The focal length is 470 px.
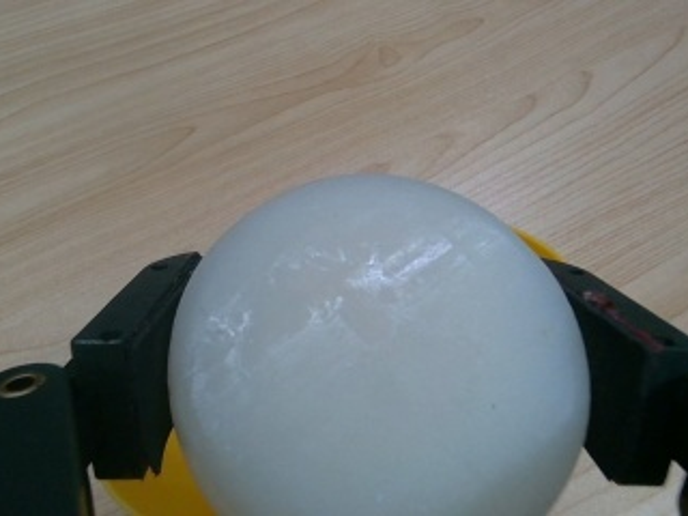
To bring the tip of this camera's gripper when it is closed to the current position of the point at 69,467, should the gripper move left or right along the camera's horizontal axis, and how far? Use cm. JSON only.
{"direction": "left", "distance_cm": 3.3}

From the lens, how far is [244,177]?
0.202 meters

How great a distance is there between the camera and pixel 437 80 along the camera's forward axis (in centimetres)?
23.2

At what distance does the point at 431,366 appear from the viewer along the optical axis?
0.218 feet

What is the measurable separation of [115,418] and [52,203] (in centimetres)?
16.4

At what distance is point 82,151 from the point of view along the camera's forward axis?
0.205 meters

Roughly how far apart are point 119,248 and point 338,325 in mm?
149

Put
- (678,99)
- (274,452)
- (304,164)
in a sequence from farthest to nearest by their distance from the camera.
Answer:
(678,99)
(304,164)
(274,452)

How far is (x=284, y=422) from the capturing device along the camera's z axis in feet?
0.208

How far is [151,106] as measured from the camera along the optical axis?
0.717ft

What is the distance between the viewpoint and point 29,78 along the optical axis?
224mm

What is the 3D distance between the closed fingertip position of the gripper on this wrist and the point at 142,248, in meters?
0.112

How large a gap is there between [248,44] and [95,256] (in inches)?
5.32

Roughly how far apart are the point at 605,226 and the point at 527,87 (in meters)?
0.080

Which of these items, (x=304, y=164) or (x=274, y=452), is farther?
(x=304, y=164)

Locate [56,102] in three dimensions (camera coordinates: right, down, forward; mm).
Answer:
(-141, -77, 218)

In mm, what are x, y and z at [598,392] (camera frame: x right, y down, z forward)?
(41, 22, 78)

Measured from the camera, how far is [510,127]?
22.0 centimetres

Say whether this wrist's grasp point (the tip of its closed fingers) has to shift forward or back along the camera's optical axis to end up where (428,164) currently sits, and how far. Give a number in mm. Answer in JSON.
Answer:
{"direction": "forward", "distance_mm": 96}

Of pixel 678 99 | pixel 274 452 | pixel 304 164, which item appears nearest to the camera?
pixel 274 452

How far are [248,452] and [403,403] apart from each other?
0.073 ft

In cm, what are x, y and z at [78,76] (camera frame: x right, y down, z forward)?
(-13.5, -9.2, 22.5)

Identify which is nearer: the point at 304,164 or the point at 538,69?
the point at 304,164

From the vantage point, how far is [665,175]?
212 mm

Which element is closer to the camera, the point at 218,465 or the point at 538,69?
the point at 218,465

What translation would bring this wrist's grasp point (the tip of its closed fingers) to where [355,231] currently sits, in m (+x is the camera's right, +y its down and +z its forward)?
(-0.001, -0.011, -0.039)

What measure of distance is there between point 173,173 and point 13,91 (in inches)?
3.98
